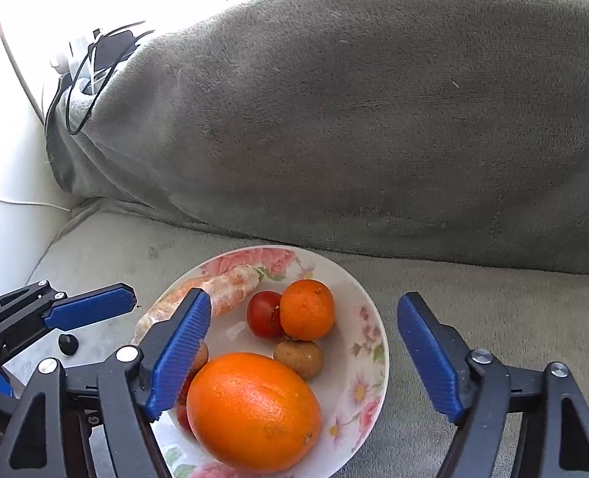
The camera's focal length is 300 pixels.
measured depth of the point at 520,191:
0.135 m
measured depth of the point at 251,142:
0.182 m
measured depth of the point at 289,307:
0.172 m
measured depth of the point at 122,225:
0.373 m
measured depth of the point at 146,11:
0.534 m
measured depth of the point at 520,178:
0.129 m
